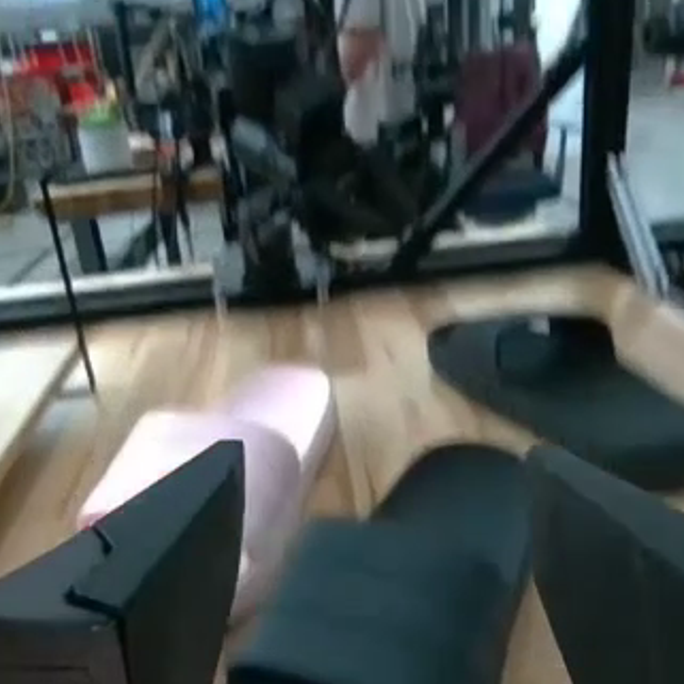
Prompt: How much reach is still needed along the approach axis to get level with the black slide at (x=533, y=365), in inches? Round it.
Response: 14 in

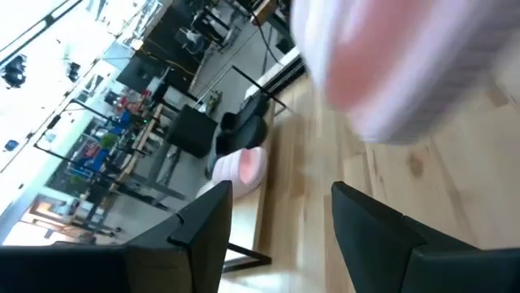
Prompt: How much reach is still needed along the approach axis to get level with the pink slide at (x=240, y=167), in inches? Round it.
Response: 16 in

